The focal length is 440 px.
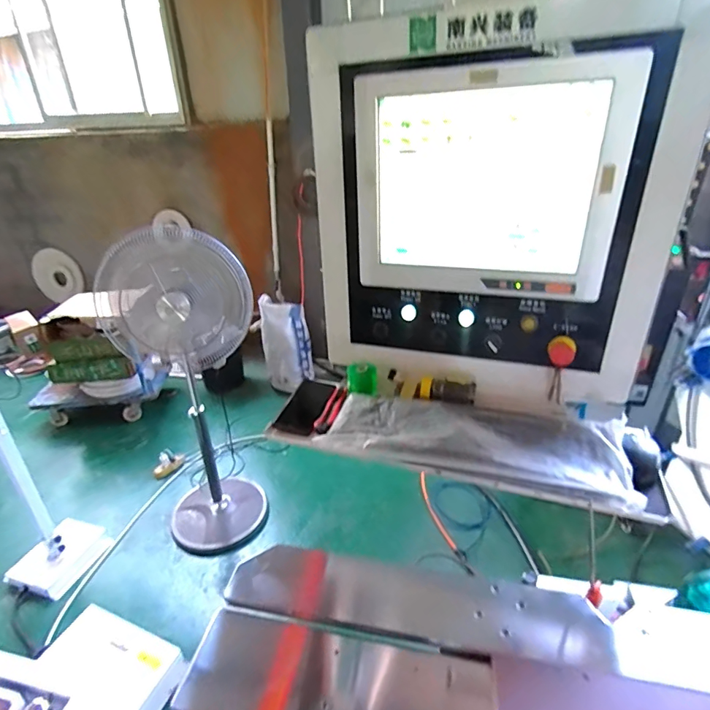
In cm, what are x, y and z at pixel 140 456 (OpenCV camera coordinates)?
(-112.4, 53.1, 228.1)

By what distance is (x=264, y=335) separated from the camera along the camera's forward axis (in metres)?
2.817

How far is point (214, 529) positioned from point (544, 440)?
162.0cm

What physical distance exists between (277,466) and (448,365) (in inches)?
61.75

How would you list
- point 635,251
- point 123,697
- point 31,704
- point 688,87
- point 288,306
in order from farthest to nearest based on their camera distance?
point 288,306 > point 123,697 > point 31,704 > point 635,251 > point 688,87

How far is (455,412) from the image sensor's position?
2.580ft

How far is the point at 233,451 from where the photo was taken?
2.292 meters

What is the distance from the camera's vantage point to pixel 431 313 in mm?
860

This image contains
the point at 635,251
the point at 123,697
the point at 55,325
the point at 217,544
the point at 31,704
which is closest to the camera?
the point at 635,251

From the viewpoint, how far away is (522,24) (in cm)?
63.8

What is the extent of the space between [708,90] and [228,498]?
6.519ft

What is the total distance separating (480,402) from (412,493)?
1.308m

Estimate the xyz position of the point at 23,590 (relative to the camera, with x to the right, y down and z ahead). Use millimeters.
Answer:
(-1214, 864, 1585)

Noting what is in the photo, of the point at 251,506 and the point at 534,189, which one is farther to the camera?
the point at 251,506

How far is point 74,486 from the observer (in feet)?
6.834

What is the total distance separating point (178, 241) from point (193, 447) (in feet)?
4.230

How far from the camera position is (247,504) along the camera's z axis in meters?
1.967

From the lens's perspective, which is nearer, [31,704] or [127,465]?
[31,704]

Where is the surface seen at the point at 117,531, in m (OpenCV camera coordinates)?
(-1.002, 0.744, 1.830)

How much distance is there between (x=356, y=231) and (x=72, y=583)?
1.684 metres

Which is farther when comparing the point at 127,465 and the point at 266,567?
the point at 127,465

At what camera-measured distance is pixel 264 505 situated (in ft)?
6.380

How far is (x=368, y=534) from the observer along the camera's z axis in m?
1.901
